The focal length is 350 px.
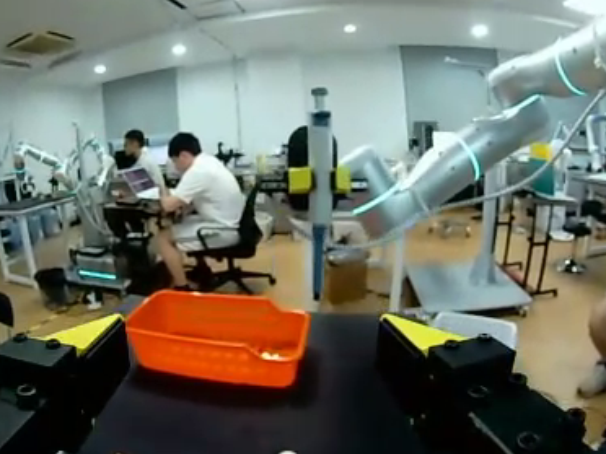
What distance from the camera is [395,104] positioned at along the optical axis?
16.372 feet

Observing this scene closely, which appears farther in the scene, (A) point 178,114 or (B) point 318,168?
(A) point 178,114

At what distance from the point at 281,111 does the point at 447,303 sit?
3793 mm

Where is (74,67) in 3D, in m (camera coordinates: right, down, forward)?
(-3.265, -2.294, 3.808)

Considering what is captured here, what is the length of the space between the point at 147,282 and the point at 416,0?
3941 millimetres

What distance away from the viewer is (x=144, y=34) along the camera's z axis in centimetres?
339.7

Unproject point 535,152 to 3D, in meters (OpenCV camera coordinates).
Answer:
(3.259, -0.913, 3.923)

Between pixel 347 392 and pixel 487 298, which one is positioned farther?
pixel 487 298

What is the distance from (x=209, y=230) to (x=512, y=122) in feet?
6.568

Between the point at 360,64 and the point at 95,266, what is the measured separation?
4549 mm

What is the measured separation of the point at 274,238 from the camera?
157.11 inches

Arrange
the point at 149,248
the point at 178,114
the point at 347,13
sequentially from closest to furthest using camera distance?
the point at 149,248, the point at 347,13, the point at 178,114

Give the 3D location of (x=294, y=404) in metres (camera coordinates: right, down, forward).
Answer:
(-0.005, 0.258, 0.455)

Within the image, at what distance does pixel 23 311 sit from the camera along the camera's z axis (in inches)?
77.20

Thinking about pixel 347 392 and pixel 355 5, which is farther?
pixel 355 5

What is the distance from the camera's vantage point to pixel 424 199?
0.598 m

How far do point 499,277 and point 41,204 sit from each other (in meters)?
3.850

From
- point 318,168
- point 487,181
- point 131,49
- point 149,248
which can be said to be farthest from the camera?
point 131,49

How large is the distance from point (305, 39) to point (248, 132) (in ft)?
5.792

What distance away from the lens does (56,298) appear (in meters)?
2.094

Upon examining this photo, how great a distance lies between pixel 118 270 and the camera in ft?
7.786

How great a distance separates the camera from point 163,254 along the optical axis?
228.7 cm

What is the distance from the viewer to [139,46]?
3.619m
